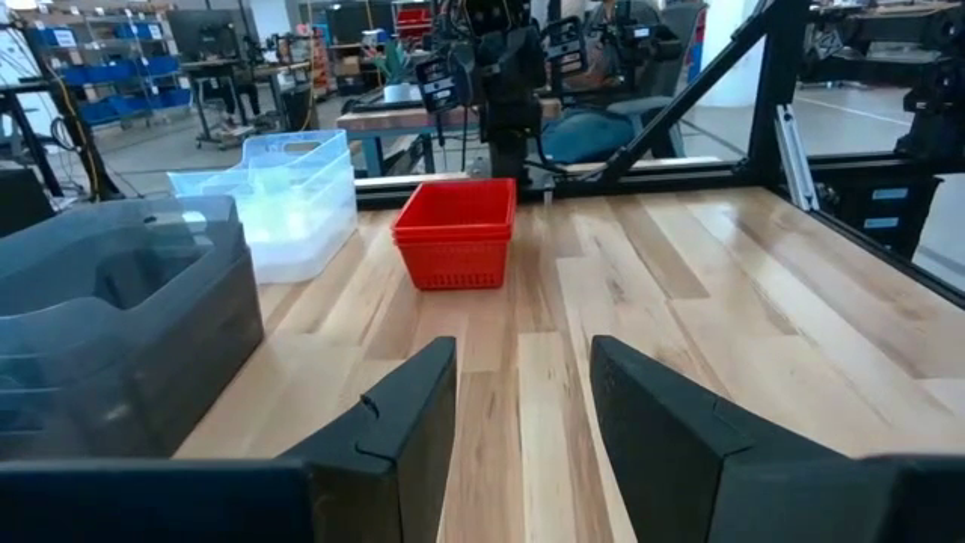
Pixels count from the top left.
1. Depth to the red baskets, please. Answer in centimeters. Answer in a sentence.
The range from the camera to the red baskets is 45.1 cm.
2. how wide is the red baskets, more than 5 cm?
Yes.
